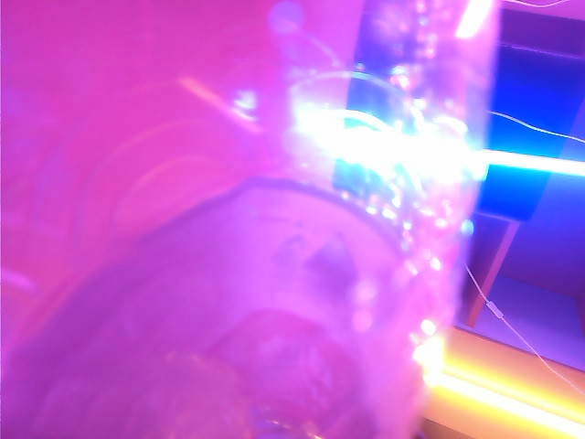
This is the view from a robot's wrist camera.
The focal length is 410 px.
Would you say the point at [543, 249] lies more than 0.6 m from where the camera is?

yep

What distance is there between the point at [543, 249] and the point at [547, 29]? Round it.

around 0.8 m

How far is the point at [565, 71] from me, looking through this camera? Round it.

around 0.9 m

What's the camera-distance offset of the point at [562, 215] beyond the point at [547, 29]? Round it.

around 0.4 m

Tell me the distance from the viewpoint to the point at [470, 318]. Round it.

around 1.3 m

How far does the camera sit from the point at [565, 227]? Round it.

around 1.4 m

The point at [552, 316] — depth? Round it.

around 1.4 m

